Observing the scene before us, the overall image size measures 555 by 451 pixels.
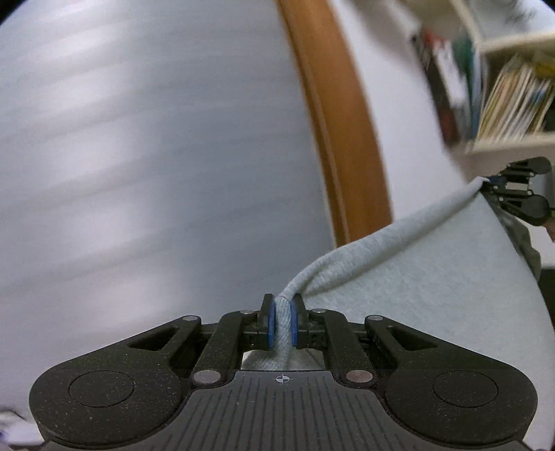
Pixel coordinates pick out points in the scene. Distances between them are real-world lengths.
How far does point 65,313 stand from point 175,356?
43.3cm

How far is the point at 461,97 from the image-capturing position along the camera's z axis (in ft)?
1.631

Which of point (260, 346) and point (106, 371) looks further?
point (260, 346)

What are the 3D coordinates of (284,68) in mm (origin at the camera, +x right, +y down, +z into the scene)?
(8, -349, 463)

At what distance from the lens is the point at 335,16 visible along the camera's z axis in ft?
1.397

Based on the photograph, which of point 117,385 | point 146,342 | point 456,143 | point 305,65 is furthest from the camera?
point 456,143

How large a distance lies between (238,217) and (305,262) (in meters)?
0.168

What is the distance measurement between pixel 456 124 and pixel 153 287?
2.716ft

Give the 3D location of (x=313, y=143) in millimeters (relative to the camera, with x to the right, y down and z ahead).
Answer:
(66, -190, 510)

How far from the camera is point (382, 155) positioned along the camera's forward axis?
0.512m

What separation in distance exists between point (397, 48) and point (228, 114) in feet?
1.637

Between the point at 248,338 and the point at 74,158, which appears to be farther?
the point at 74,158

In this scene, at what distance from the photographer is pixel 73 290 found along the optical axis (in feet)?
1.070

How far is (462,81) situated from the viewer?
1.536 ft

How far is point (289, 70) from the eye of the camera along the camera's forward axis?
1.536ft

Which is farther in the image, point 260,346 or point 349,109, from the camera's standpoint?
point 349,109

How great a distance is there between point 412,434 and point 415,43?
0.807 metres

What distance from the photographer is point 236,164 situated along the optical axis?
445mm

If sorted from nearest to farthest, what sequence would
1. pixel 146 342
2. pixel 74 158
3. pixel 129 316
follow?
1. pixel 146 342
2. pixel 74 158
3. pixel 129 316

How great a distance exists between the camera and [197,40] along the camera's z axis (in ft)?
1.254

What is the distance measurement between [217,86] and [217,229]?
26.7 centimetres

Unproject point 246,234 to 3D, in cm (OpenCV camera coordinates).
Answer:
(-6.4, -0.2, 46.9)

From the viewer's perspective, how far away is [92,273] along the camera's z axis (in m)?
0.343
